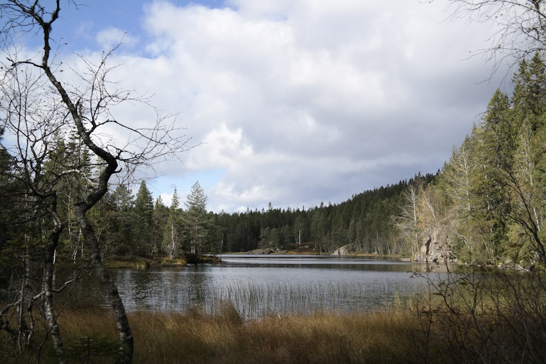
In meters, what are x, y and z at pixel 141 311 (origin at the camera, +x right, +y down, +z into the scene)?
(-4.91, 4.82, 13.40)

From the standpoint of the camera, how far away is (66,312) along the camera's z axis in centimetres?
1217

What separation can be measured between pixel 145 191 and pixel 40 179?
205ft

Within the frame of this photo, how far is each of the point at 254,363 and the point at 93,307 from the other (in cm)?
970

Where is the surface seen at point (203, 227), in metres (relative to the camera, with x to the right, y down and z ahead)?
(-13.18, 8.58, 68.06)

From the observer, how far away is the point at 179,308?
15.6m

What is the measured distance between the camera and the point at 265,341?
8000mm

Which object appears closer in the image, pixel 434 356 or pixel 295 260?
pixel 434 356

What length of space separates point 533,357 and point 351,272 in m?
36.6

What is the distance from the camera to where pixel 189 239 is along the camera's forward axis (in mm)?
67938

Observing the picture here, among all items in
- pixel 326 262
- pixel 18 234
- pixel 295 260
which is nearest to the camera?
pixel 18 234

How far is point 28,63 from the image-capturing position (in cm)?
563

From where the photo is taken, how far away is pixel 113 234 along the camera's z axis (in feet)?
50.7

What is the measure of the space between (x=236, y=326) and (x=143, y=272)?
1250 inches

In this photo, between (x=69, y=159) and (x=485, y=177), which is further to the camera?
(x=485, y=177)

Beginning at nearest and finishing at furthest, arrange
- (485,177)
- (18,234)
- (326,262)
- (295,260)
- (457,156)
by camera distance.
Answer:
(18,234) → (485,177) → (457,156) → (326,262) → (295,260)

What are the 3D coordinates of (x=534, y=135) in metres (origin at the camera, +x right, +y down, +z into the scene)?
(23.50, -4.18, 32.34)

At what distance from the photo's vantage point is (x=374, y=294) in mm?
20047

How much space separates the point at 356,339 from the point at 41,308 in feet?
22.2

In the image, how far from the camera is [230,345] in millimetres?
7953

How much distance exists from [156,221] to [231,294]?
51.6 meters

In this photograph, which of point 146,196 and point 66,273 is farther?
point 146,196

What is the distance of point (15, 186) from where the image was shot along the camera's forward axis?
6578 mm
